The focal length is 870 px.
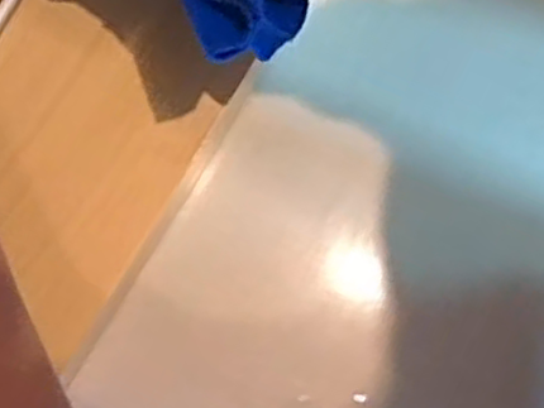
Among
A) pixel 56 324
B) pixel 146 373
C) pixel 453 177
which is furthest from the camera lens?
pixel 453 177

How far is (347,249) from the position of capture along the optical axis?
20.18 inches

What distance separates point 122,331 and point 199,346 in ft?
0.147

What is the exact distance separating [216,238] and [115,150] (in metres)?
0.105

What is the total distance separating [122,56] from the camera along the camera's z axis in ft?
1.368

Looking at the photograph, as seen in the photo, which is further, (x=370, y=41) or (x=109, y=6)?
(x=370, y=41)

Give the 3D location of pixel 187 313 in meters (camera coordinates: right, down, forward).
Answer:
(-0.048, 0.062, 0.488)

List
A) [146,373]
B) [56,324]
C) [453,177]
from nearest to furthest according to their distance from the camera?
1. [56,324]
2. [146,373]
3. [453,177]

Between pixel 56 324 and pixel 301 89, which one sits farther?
pixel 301 89

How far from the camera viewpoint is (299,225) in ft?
1.666

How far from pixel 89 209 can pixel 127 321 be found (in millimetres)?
92

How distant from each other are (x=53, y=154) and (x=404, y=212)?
21.0cm

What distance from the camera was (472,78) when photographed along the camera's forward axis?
535 millimetres

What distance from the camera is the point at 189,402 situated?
476 mm

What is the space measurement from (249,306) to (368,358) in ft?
0.243

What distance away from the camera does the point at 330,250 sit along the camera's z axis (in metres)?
0.512

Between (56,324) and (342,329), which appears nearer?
(56,324)

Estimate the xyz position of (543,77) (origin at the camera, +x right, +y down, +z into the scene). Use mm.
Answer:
(160, -76, 544)

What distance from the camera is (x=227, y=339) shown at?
0.493 metres

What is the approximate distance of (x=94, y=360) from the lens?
0.462 m

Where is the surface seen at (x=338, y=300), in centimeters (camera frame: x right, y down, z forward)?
(3.6, 5.5, 51.1)

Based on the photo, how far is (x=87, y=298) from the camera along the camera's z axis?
39.4 centimetres

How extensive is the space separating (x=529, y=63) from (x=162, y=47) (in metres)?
0.242
